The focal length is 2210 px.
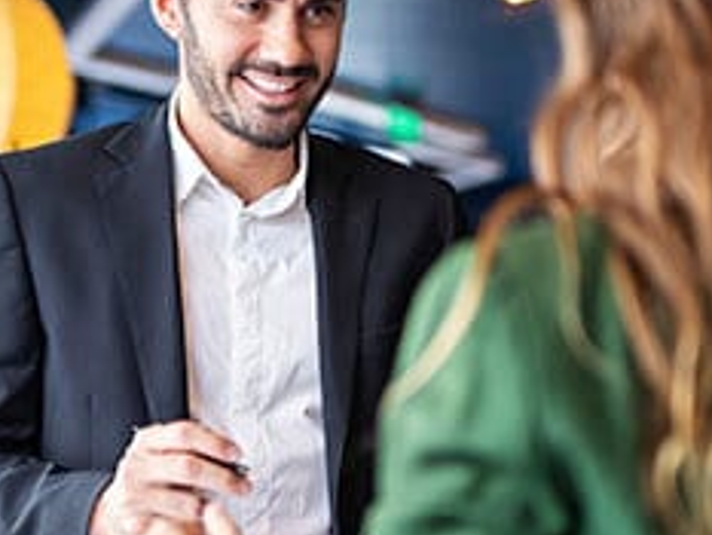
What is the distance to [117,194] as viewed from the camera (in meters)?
1.87

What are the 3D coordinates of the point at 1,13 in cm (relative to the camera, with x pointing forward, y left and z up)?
(413, 66, 48)

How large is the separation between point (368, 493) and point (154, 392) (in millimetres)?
200

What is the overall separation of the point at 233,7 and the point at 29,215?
244 millimetres

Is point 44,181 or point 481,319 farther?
point 44,181

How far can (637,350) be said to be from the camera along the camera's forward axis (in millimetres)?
791

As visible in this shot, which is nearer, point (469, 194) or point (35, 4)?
point (35, 4)

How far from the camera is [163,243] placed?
1840 mm

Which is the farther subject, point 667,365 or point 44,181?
point 44,181

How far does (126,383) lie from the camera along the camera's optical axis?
5.84ft

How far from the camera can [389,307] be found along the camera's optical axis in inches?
74.2

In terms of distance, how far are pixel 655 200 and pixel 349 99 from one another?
8.48m

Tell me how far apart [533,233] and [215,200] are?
3.68 feet

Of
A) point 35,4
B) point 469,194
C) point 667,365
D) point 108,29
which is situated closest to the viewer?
point 667,365

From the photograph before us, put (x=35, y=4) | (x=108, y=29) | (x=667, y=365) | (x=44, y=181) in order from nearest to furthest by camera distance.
1. (x=667, y=365)
2. (x=44, y=181)
3. (x=35, y=4)
4. (x=108, y=29)

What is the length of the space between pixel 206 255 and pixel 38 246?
149 mm

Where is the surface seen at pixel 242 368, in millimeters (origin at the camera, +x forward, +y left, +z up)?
(1842, 94, -84)

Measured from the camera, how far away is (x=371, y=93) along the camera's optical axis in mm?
9352

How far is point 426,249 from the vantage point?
1950 millimetres

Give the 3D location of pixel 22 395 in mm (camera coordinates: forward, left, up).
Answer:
(1787, 270, -104)

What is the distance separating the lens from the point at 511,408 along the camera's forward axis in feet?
2.57

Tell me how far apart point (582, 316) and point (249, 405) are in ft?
3.49

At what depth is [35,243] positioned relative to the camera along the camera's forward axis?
6.02ft
